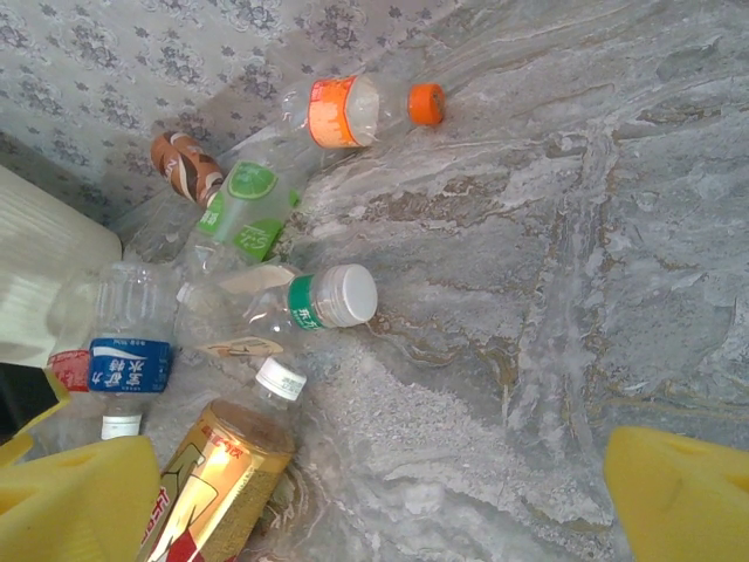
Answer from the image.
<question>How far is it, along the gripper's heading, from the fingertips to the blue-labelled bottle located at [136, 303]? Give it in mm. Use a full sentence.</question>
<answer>The approach depth from the fingertips to the blue-labelled bottle located at [136, 303] is about 298 millimetres.</answer>
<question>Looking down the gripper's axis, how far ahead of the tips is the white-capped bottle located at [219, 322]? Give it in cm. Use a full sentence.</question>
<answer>The forward offset of the white-capped bottle located at [219, 322] from the gripper's fingertips along the approach axis is 23.8 centimetres.</answer>
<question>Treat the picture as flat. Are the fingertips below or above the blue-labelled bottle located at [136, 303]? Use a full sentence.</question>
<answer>The fingertips appear below the blue-labelled bottle located at [136, 303] in the picture.</answer>
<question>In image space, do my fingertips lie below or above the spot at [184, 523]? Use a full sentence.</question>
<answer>The fingertips appear above the spot at [184, 523] in the image.</answer>
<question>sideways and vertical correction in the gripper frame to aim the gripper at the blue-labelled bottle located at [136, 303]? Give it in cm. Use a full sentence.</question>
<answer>The alignment correction needed for the blue-labelled bottle located at [136, 303] in the tool frame is 21.8 centimetres to the left and 12.3 centimetres down.</answer>
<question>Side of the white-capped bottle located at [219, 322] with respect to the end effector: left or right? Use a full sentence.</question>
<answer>Relative to the end effector, the white-capped bottle located at [219, 322] falls on the left.</answer>
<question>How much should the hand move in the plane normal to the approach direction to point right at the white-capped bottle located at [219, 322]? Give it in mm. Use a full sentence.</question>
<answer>Aligning the claw with the white-capped bottle located at [219, 322] in the gripper's frame takes 122 millimetres to the left and 108 millimetres down.</answer>
